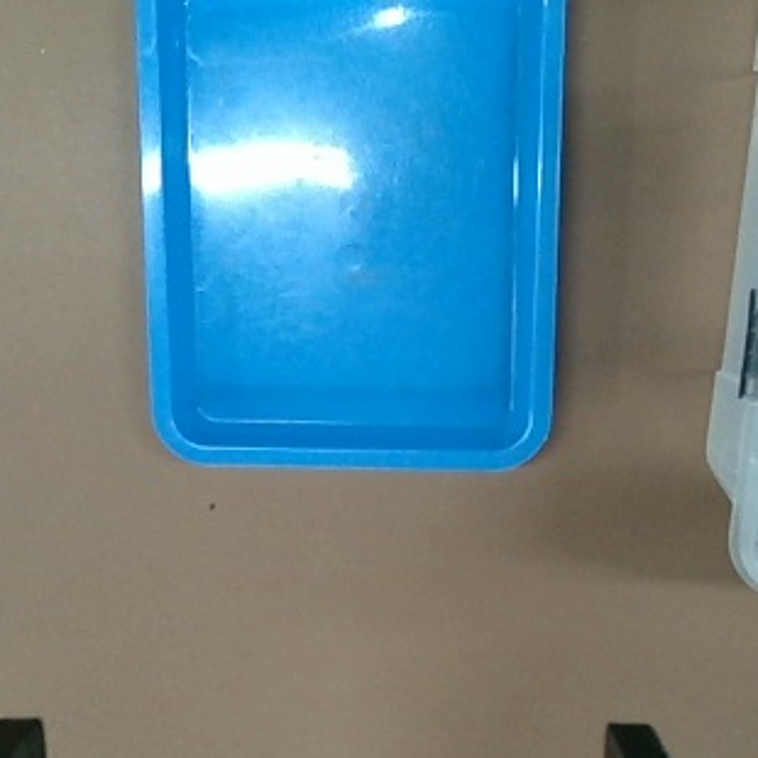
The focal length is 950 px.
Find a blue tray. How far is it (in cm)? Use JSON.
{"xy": [353, 91], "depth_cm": 60.6}
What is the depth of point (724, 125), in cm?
59.5
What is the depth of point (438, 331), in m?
0.632
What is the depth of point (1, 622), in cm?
69.3
